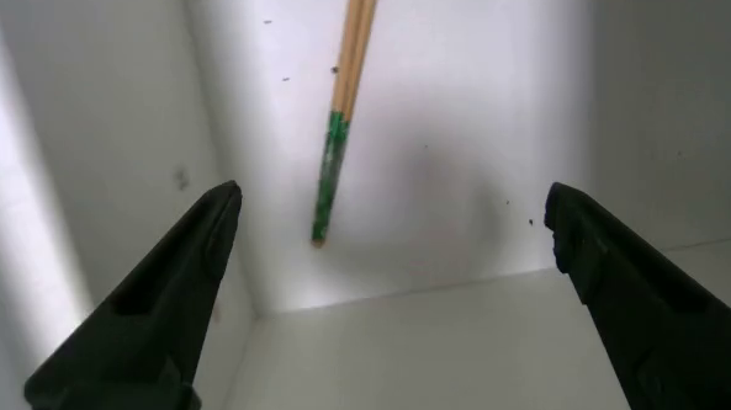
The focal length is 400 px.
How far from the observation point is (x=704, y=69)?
199 millimetres

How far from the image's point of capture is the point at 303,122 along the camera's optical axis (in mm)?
216

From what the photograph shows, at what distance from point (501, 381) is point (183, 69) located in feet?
0.686

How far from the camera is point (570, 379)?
0.570ft

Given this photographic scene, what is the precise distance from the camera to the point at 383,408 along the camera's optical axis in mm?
179

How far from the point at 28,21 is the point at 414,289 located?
211 millimetres

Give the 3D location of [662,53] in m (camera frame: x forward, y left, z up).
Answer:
(0.196, -0.147, 0.075)

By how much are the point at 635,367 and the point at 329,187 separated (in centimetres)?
17.0

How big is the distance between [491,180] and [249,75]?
0.465 feet

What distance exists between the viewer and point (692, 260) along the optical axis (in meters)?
0.223

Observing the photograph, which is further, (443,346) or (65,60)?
(443,346)

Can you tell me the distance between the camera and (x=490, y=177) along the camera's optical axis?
0.723 ft

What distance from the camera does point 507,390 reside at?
0.576 ft

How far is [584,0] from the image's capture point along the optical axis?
0.189 meters

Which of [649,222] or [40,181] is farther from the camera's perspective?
[649,222]

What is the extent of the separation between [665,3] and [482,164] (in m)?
0.113

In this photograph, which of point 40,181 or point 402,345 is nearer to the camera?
point 40,181

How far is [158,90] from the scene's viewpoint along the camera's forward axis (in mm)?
169

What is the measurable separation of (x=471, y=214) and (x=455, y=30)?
9.9cm

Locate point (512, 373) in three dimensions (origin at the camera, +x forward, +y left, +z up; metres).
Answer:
(0.183, -0.067, -0.078)

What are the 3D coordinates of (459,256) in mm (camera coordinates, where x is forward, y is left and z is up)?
(239, -55, -31)
